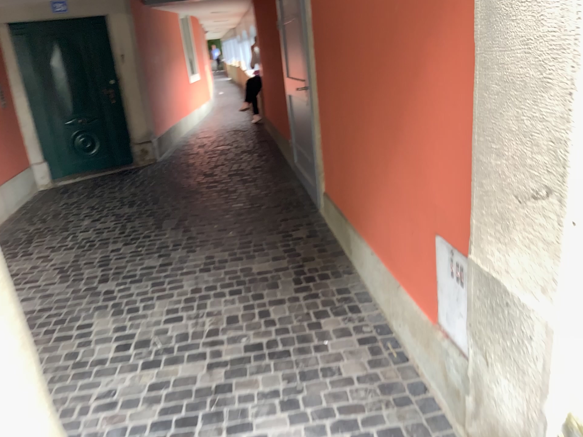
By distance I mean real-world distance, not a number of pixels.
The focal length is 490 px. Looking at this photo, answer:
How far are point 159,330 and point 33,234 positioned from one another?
2.39m

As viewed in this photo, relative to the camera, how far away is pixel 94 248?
3.94m

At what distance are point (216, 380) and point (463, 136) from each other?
5.07 feet

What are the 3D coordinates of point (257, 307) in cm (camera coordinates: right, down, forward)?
(-20, 52, 284)

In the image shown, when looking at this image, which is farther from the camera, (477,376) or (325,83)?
(325,83)

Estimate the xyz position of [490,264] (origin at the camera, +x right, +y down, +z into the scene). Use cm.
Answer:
(55, 13, 136)

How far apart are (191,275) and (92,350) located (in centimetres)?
88

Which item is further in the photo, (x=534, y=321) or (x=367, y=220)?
(x=367, y=220)

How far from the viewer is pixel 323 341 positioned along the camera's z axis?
8.11 ft

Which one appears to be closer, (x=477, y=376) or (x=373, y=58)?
(x=477, y=376)

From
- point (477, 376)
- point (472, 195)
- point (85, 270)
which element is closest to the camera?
point (472, 195)

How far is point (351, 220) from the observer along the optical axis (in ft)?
9.73

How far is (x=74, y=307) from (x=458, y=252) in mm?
2410

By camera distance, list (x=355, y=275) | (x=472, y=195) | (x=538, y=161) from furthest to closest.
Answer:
1. (x=355, y=275)
2. (x=472, y=195)
3. (x=538, y=161)

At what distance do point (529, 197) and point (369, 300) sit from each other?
1.71 m

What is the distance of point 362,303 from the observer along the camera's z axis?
2.77 metres

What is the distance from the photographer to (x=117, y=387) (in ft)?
7.48

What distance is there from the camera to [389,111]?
6.76ft

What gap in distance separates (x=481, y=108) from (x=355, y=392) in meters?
1.35

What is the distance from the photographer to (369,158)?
2457mm

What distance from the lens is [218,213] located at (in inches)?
174

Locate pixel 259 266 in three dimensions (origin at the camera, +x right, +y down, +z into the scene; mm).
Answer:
(-219, 329, 3344)

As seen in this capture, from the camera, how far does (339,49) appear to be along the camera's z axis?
266 centimetres
